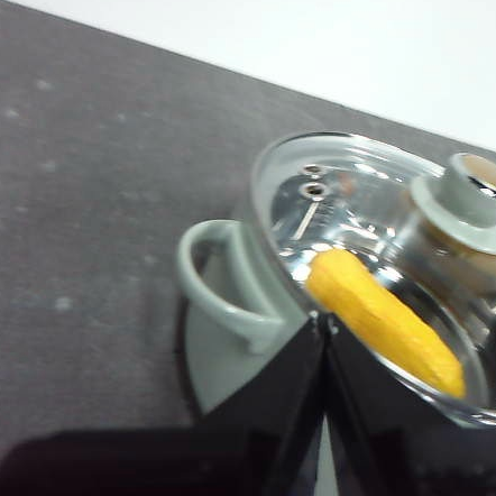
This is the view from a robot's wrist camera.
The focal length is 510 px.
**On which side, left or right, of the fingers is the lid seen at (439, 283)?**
right

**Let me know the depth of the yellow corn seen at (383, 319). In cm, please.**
approx. 32.4 centimeters

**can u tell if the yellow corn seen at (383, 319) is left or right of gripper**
right

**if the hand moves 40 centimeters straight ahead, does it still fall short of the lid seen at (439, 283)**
no

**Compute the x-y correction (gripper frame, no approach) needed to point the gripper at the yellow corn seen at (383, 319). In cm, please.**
right 3.8 centimeters, down 9.7 centimeters

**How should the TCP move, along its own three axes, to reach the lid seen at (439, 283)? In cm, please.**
right 8.8 centimeters, down 10.3 centimeters, forward 23.2 centimeters

